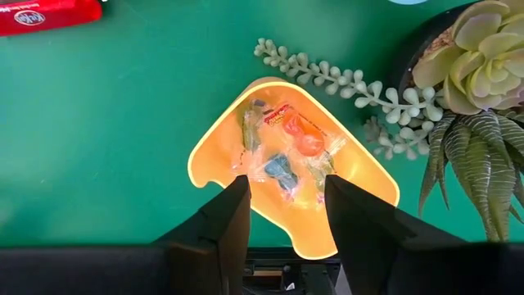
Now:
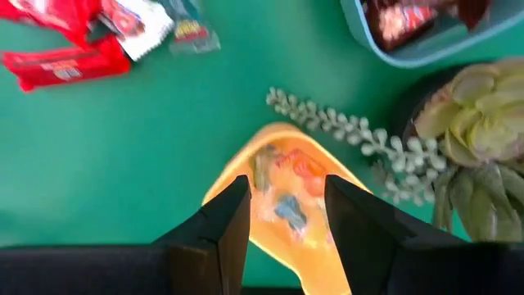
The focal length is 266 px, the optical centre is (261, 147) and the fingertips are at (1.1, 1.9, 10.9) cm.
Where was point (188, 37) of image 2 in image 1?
out of view
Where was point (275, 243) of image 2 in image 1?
[266, 204]
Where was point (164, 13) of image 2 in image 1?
out of view
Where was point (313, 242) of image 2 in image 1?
[304, 202]
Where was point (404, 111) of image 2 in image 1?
[402, 60]
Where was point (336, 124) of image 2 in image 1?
[328, 78]
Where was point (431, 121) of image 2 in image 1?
[429, 68]
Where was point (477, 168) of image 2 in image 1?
[475, 117]
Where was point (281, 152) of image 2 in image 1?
[270, 108]
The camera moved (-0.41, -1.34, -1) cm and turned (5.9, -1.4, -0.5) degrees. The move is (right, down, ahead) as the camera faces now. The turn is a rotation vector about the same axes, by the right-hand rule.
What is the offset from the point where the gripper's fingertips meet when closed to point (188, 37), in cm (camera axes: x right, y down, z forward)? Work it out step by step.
In image 1: out of view, so can't triangulate
Estimated depth ≈ 19.9 cm
Right of the camera = (x - centre x) * depth / focal length = (188 - 261) * 19.9 / 266 = -5.5 cm
Down from the camera = (y - centre y) * depth / focal length = (37 - 147) * 19.9 / 266 = -8.2 cm
Offset = (right, down, depth) - fingertips = (-5.5, -8.2, 19.9) - (1.1, 1.9, 10.9) = (-6.6, -10.1, 9.0) cm
Between the fingers? no
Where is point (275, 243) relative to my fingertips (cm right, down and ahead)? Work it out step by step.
In image 1: (266, 204)
Lens distortion: small
Without the rotation = (266, 204) rotated by (-5.9, 1.4, 0.5) degrees = (272, 234)
Disparity in y = 234 - 243 = -9 px, too small to triangulate
Estimated depth ≈ 24.5 cm
Right of the camera ≈ 1.3 cm
Down from the camera ≈ 9.0 cm
Offset = (right, down, depth) - fingertips = (1.3, 9.0, 24.5) - (1.1, 1.9, 10.9) = (0.2, 7.1, 13.6) cm
Between the fingers? no
